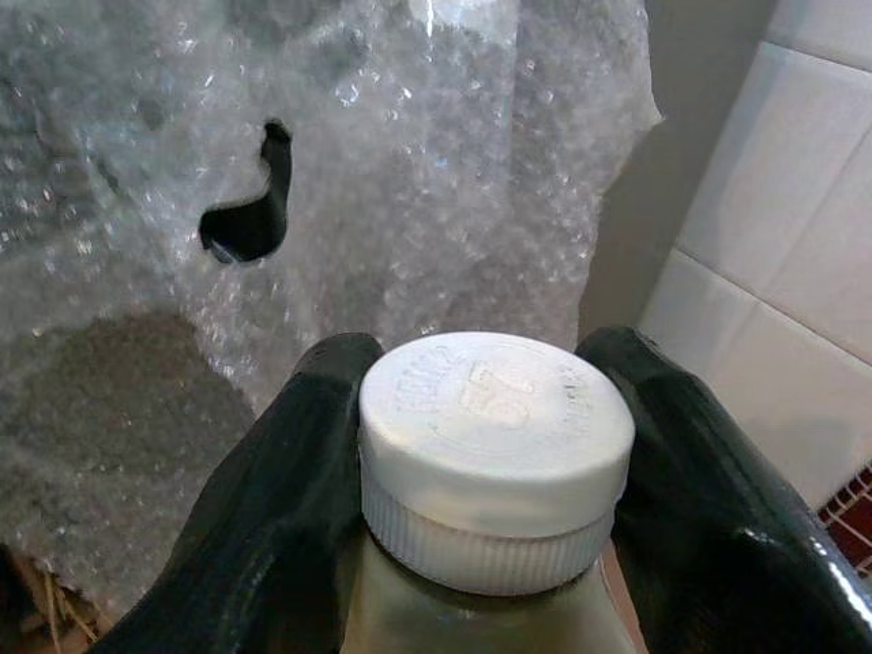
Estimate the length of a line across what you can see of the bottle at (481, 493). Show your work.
Real span ~ 3.1 cm
Opposite edges: (363, 493), (619, 493)
Span in the image = 619 - 363 = 256 px
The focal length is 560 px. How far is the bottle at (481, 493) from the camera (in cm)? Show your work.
Depth = focal length * real span / span in the image = 560 * 3.1 / 256 = 6.8 cm
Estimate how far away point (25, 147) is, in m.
0.14
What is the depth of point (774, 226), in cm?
54.7
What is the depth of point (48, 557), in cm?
23.6
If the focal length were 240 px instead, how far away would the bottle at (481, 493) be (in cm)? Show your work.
Depth = focal length * real span / span in the image = 240 * 3.1 / 256 = 2.9 cm
